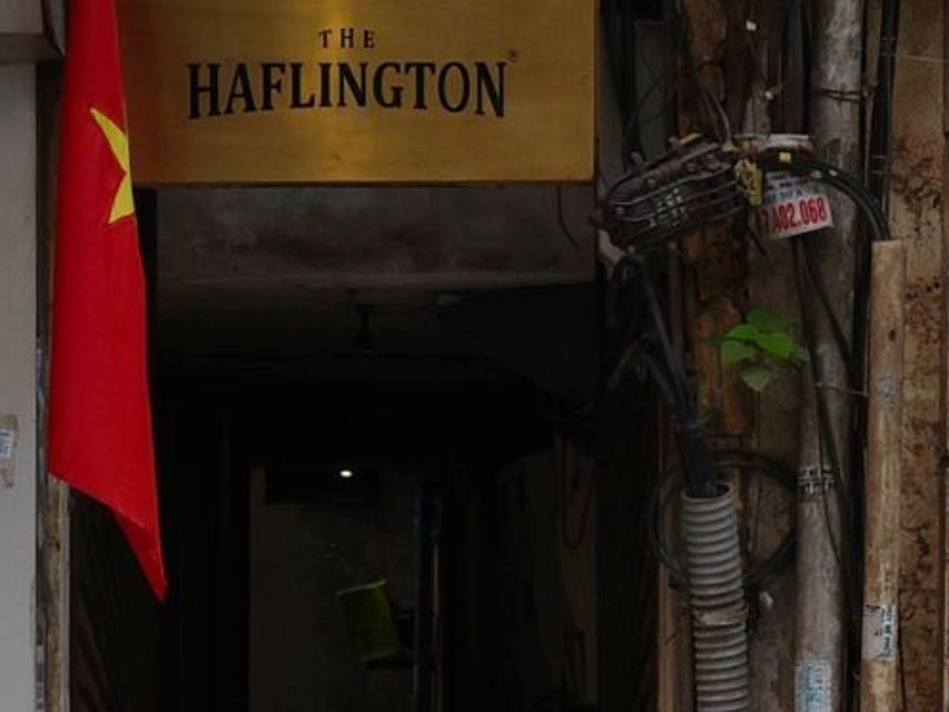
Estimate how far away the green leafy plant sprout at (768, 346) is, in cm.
689.1
